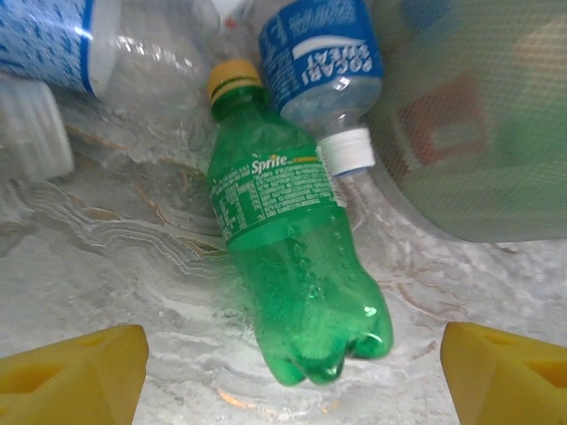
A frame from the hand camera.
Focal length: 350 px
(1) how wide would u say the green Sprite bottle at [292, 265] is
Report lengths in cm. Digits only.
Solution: 5.3
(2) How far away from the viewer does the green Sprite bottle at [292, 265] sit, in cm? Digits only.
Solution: 14.7
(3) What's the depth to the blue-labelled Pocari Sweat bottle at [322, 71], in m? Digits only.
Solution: 0.172
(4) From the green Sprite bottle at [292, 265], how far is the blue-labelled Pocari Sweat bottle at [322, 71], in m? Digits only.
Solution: 0.097
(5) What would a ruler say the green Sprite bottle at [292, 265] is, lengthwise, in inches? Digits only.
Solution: 6.3
